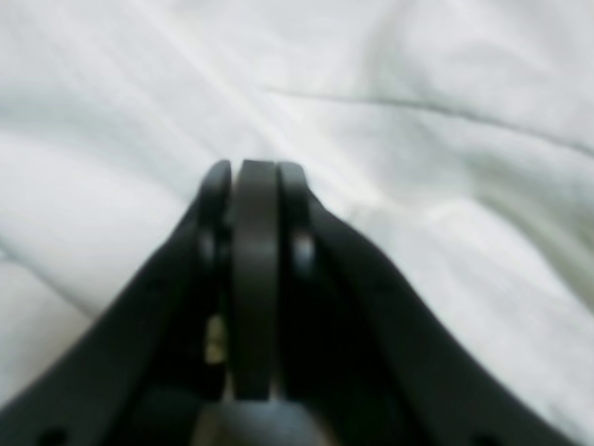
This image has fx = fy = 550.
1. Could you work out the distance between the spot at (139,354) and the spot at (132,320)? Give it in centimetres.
0.8 cm
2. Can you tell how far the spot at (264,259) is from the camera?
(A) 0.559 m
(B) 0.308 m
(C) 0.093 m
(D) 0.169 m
C
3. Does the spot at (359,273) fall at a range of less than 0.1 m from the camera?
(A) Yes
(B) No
A
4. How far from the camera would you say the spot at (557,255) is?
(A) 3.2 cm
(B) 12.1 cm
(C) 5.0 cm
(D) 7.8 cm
B
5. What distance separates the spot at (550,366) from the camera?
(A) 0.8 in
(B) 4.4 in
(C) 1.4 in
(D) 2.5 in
B
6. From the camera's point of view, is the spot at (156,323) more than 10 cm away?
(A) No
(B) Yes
A
